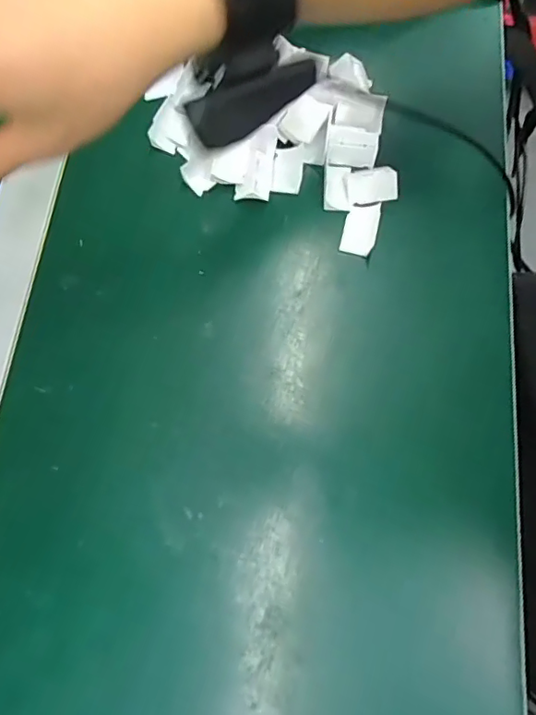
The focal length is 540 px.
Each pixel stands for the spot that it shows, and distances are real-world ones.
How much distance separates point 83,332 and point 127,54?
7.04 inches

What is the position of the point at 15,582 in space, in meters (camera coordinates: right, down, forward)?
(-0.137, 0.119, 0.305)

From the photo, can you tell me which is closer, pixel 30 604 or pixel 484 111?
pixel 30 604

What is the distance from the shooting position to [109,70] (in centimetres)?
19.9

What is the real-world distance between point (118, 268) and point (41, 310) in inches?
2.14

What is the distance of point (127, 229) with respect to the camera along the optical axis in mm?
351

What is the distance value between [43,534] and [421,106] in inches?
15.85

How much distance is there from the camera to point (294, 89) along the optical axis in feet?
0.858

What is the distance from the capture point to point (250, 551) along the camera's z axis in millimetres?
311

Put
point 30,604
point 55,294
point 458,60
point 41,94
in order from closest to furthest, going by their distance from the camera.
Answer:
point 41,94, point 30,604, point 55,294, point 458,60

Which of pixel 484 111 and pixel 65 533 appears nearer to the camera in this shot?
pixel 65 533

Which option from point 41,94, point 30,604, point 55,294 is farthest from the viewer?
point 55,294

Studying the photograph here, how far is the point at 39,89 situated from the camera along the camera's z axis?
0.641 ft

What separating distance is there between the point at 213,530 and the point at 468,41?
1.229ft

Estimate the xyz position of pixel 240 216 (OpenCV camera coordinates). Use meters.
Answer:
(-0.018, -0.094, 0.350)

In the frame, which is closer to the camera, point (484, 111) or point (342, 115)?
point (342, 115)

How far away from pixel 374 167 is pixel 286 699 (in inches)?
12.12

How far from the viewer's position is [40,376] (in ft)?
1.072

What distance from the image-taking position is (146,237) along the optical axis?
34.9 cm

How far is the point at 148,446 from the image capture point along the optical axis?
12.62 inches

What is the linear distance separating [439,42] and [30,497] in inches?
16.24

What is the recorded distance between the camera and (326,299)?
341 mm

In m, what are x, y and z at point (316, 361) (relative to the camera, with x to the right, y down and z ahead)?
(0.029, 0.001, 0.337)
